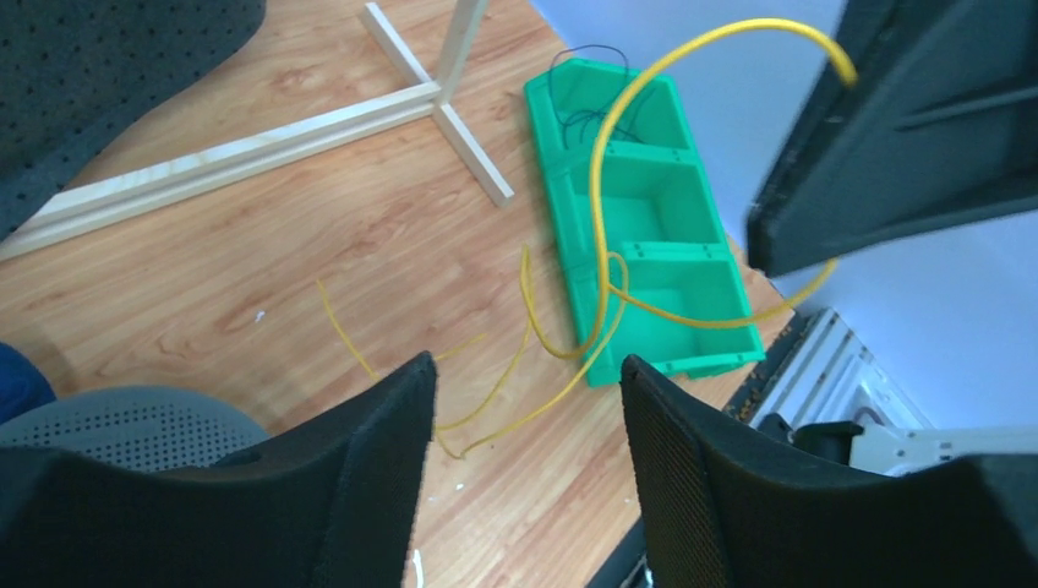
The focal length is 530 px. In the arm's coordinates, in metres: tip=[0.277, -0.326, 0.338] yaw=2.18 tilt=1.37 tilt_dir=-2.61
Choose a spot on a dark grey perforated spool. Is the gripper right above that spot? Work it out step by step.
Dark grey perforated spool: pixel (142, 428)
Going straight down, the gripper lands at: (377, 498)
Error right in the image ≈ -0.153 m
Error up in the image ≈ 0.022 m
Image right, in the arm's axes = (cos(yaw), sin(yaw)) = (cos(2.18), sin(2.18)) = (-0.572, 0.820)
Image up, in the arm's axes = (-sin(yaw), cos(yaw)) = (-0.820, -0.572)
Move = error right × image right + error up × image up = -0.153 × (-0.572, 0.820) + 0.022 × (-0.820, -0.572) = (0.069, -0.138) m
New position = tip + move = (0.277, -0.326) + (0.069, -0.138) = (0.346, -0.464) m
Distance to move = √(0.069² + (-0.138)²) = 0.154 m
Lined up (within 0.02 m)? 0.154 ≥ 0.02, so no
